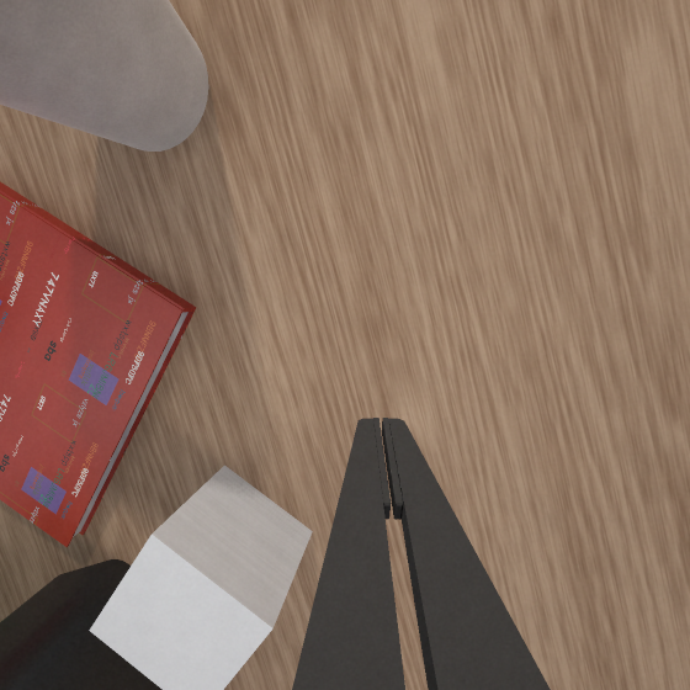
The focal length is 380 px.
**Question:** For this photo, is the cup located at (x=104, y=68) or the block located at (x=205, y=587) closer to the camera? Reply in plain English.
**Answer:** The cup is closer.

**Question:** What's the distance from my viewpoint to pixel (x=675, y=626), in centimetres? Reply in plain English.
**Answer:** It's about 15.4 cm away.

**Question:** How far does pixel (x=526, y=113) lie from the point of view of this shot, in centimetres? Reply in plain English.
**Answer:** Its depth is about 13.6 cm.

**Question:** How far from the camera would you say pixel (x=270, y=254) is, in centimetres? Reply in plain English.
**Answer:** Around 16.0 cm.

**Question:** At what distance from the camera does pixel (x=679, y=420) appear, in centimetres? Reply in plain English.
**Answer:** Somewhere near 14.2 cm.

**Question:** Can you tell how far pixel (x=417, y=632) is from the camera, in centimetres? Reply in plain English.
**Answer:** The depth is 17.4 cm.

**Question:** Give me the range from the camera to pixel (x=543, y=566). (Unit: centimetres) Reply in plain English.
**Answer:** 15.9 cm or so.

